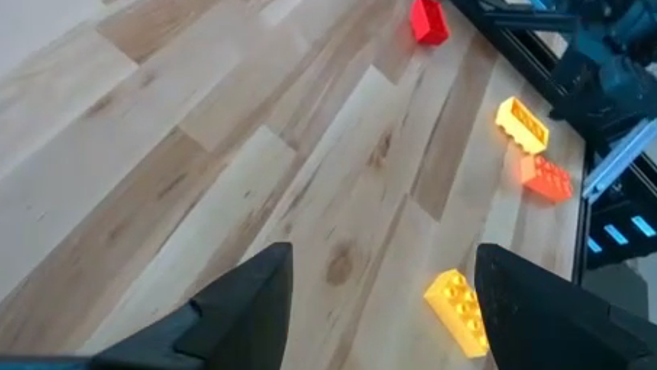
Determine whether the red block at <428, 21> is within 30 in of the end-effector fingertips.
Yes
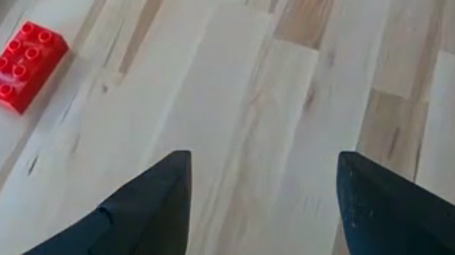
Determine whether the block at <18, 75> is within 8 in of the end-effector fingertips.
No
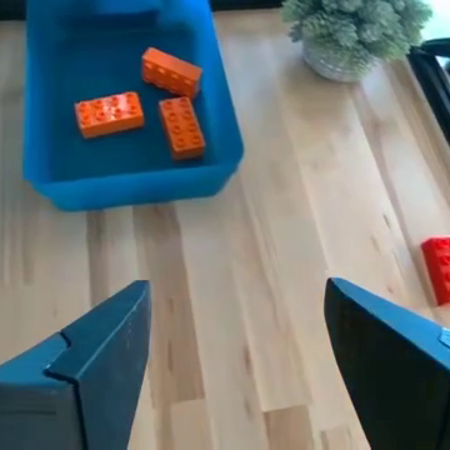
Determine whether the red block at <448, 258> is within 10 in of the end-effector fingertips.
No
